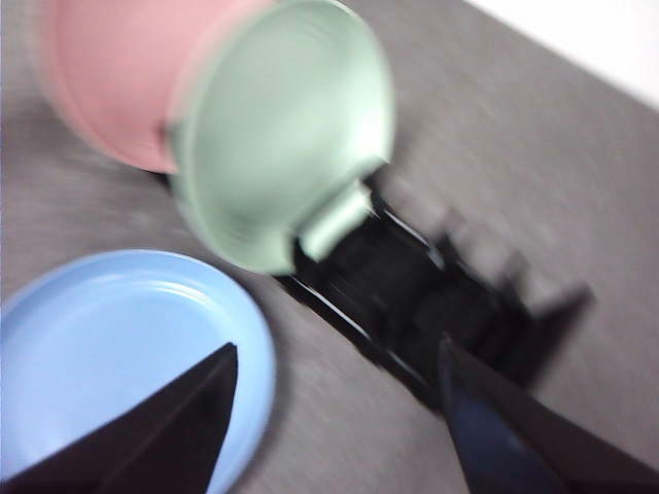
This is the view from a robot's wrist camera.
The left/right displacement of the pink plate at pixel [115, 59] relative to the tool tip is 0.173 m left.
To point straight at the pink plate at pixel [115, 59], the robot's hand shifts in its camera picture up.
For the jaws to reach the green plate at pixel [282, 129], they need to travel 0.042 m left, 0.028 m up and 0.252 m forward.
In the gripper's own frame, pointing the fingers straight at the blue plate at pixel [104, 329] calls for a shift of 0.175 m left and 0.113 m down.
